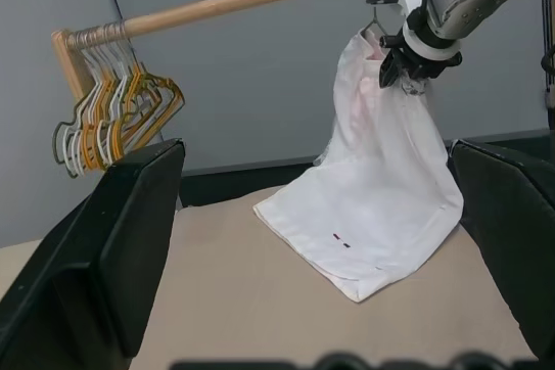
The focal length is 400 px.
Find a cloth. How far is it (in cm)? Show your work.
Location: (367, 214)
Edge pixels: (298, 251), (426, 107)
Apparent span = √((426 − 298)² + (251 − 107)²) = 193 px
Real span ≈ 24.3 cm
Depth = focal length × real span ÷ apparent span = 400 × 24.3 ÷ 193 = 50.4 cm
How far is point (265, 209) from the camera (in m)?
0.617
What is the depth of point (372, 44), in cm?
58.0
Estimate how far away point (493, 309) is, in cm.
34.7
